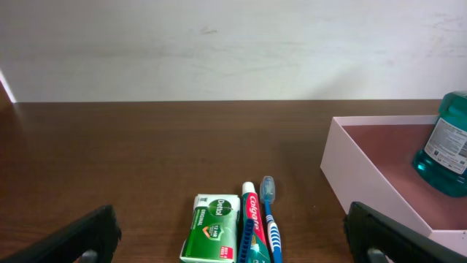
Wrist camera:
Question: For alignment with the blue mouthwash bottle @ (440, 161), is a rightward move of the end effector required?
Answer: Yes

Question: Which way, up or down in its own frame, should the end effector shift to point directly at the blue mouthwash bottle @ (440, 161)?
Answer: Down

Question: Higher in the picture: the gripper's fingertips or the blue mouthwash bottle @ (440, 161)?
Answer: The blue mouthwash bottle @ (440, 161)

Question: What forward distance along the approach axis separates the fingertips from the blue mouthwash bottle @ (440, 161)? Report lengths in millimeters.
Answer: 207 mm

